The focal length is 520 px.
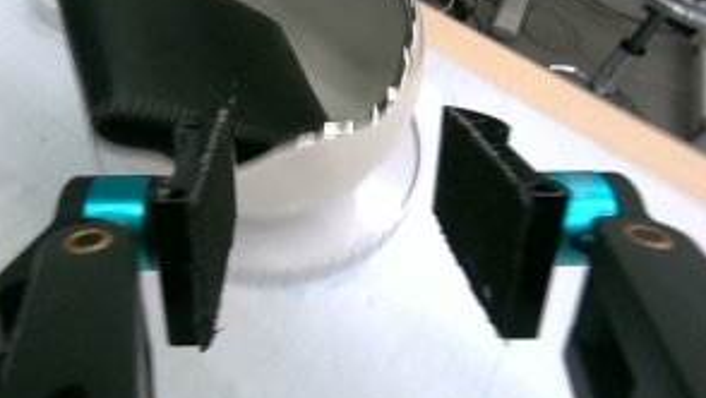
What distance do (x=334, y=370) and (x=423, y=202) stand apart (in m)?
0.101

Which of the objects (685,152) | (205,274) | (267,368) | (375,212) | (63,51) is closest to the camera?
(205,274)

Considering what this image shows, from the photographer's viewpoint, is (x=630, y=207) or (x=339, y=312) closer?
(x=630, y=207)

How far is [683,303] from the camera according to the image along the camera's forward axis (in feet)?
0.214

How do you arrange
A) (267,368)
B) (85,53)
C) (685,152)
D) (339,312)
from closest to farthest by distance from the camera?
(85,53) < (267,368) < (339,312) < (685,152)

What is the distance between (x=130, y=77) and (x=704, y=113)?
62.46 inches

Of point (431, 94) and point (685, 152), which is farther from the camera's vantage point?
point (685, 152)

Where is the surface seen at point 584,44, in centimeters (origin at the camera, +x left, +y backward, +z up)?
(-67.5, -159.5, 45.7)

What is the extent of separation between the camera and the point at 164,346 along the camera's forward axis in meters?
0.200

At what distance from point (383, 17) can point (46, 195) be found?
0.166 m

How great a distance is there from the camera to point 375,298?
0.236 metres

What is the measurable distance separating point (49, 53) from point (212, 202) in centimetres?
24.6

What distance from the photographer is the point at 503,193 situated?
0.286 feet

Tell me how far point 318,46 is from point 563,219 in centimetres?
18.7

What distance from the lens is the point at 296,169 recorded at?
0.562 ft

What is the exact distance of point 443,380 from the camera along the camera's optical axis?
0.223 meters

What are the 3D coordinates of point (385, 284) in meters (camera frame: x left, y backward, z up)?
(-0.014, -0.241, -0.038)

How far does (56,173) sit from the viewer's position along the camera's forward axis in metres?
0.229

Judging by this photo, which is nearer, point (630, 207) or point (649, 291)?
point (649, 291)

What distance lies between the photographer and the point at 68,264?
0.065m

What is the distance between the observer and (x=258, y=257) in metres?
0.218

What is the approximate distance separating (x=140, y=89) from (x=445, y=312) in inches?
6.50

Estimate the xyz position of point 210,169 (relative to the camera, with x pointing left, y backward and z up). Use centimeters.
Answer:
(2.4, -8.7, 0.5)
